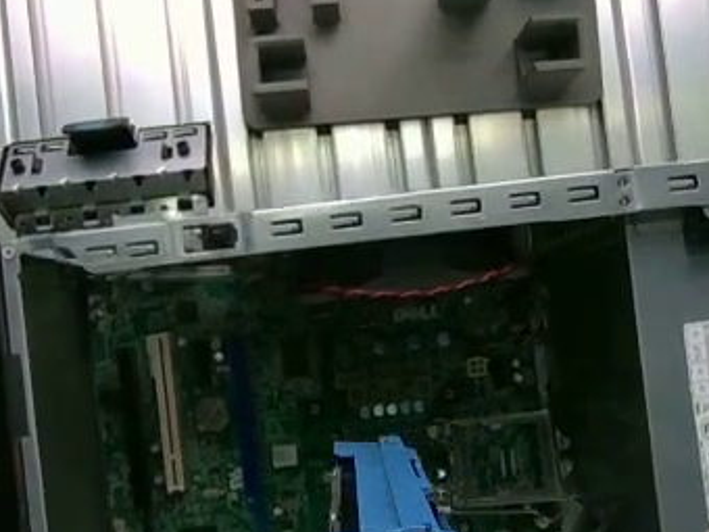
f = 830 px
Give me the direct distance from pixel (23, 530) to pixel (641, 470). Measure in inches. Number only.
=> 9.5
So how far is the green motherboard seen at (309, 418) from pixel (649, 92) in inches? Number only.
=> 10.8
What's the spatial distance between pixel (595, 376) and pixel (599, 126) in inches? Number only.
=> 6.9
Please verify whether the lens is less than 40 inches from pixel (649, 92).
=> yep
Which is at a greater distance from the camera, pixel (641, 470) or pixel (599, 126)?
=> pixel (599, 126)
